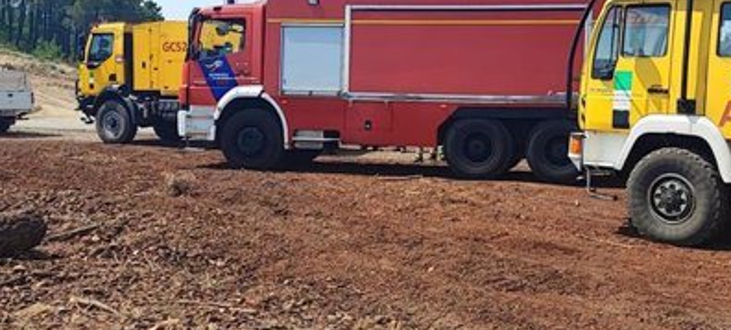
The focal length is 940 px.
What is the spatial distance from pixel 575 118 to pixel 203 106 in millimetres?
6990

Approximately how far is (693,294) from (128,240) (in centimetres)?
488

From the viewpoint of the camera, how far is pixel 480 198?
1280 centimetres

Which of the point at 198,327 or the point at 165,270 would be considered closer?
the point at 198,327

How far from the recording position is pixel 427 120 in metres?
15.7

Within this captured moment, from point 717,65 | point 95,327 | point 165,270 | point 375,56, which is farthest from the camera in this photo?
point 375,56

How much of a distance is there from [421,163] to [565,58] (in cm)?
478

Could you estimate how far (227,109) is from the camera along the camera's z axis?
17.3 m

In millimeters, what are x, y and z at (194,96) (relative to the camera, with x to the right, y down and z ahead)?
(-3129, -1269, 17652)

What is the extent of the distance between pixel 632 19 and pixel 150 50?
51.2 feet

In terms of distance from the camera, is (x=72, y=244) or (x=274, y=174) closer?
(x=72, y=244)

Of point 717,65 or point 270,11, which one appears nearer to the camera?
point 717,65

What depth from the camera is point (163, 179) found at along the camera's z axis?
1381cm

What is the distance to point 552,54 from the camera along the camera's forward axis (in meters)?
14.7

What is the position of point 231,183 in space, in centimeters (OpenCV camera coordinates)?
(-191, 26, 1376)

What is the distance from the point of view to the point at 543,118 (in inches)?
589

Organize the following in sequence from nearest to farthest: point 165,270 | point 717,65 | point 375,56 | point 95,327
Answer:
point 95,327, point 165,270, point 717,65, point 375,56

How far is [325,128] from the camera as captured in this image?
16499mm

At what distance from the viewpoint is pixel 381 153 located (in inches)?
836

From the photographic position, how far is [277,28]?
16.6 m

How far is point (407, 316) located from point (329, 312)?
531 millimetres

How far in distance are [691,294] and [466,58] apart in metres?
8.49

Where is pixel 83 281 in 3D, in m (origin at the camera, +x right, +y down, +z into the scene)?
(-2.06, 0.85, 7.18)
